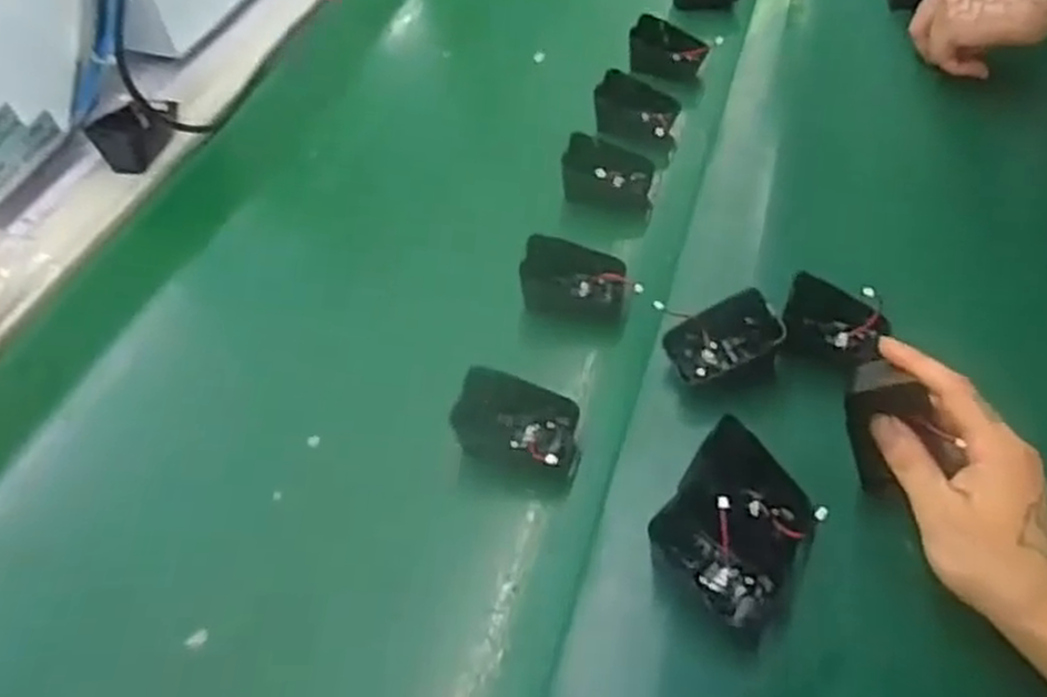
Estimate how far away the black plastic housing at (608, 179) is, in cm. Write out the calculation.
Edge pixels: (561, 174), (655, 174)
Actual size ≈ 7.0 cm
Size in the image = 655 - 561 = 94 px
Focal length ≈ 870 px
Depth = focal length × actual size / size in the image = 870 × 7.0 / 94 = 64.8 cm
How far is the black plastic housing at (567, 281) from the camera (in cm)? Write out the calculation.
Edge pixels: (519, 267), (628, 290)
Actual size ≈ 7.5 cm
Size in the image = √((628 - 519)² + (290 - 267)²) = 111 px
Depth = focal length × actual size / size in the image = 870 × 7.5 / 111 = 58.8 cm
